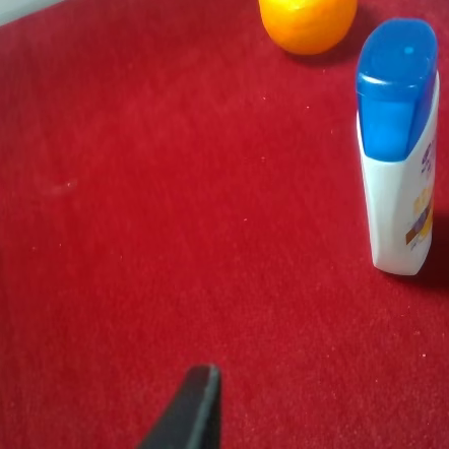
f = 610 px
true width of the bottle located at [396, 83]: 4 cm
